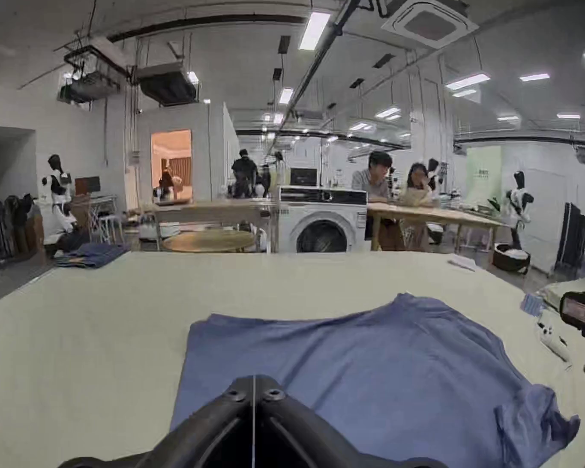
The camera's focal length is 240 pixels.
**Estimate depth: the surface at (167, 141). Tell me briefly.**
Close to 5.82 m.

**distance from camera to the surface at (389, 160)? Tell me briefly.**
Somewhere near 2.30 m.

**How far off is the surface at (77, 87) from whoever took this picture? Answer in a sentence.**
The depth is 3.19 m.

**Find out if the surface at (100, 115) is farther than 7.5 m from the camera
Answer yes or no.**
no

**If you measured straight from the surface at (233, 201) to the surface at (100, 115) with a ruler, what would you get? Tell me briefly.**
About 5.73 m.

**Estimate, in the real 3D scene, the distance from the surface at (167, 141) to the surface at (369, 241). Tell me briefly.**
Roughly 6.21 m.

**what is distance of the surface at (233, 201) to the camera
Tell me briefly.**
1.68 m.

